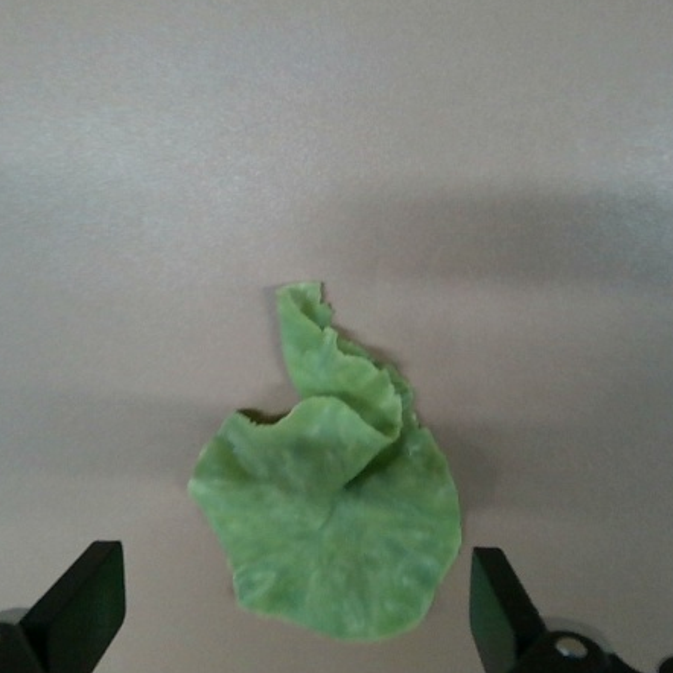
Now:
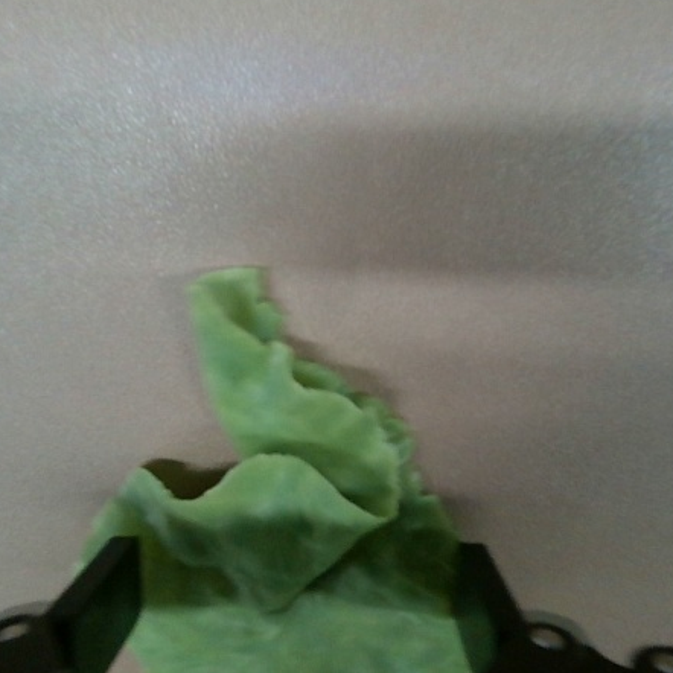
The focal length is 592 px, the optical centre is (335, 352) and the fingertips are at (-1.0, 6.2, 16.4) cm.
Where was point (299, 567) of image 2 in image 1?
[338, 473]
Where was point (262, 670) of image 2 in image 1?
[312, 552]
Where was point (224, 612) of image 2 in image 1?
[288, 509]
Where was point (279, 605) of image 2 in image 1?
[325, 501]
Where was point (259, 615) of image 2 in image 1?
[311, 509]
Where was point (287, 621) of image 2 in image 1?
[329, 510]
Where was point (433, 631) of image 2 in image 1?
[428, 520]
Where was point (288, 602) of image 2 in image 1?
[331, 495]
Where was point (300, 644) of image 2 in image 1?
[337, 527]
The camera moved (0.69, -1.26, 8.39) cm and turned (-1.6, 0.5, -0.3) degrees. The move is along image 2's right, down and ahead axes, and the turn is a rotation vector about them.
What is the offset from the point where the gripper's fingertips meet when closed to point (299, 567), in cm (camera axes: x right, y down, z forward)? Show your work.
Match in image 1: (338, 473)
Lens distortion: small
With the camera's turn undone = (338, 473) rotated by (1.6, -0.5, 0.3) degrees = (332, 456)
Parallax in y = 456 - 567 = -111 px
Pixels from centre = 456 - 352 = 104 px
Depth = (focal length * move down - pixels from centre * move ahead) / parallax = (592 * (-1.26) - 104 * 8.39) / (-111) = (-745.92 - 872.56) / (-111) = -1618.48 / (-111) = 14.6 cm
Right of the camera = (x - centre x) * depth / focal length = (299 - 335) * 14.6 / 592 = -0.9 cm
Down from the camera = (y - centre y) * depth / focal length = (567 - 352) * 14.6 / 592 = 5.3 cm
From the fingertips = (right, down, depth) - fingertips = (-0.9, 5.3, 14.6) - (-1.0, 6.2, 16.4) = (0.1, -0.9, -1.8) cm
Would the fingertips close on that exact spot? maybe
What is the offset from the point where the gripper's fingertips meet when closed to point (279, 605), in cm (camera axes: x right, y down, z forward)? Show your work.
Match in image 1: (325, 501)
Lens distortion: small
With the camera's turn undone = (325, 501) rotated by (1.6, -0.5, 0.3) degrees = (319, 483)
Parallax in y = 483 - 605 = -122 px
Pixels from centre = 483 - 352 = 131 px
Depth = (focal length * move down - pixels from centre * move ahead) / parallax = (592 * (-1.26) - 131 * 8.39) / (-122) = (-745.92 - 1099.09) / (-122) = -1845.01 / (-122) = 15.1 cm
Right of the camera = (x - centre x) * depth / focal length = (279 - 335) * 15.1 / 592 = -1.4 cm
Down from the camera = (y - centre y) * depth / focal length = (605 - 352) * 15.1 / 592 = 6.5 cm
From the fingertips = (right, down, depth) - fingertips = (-1.4, 6.5, 15.1) - (-1.0, 6.2, 16.4) = (-0.4, 0.3, -1.3) cm
Would the fingertips close on that exact spot? yes
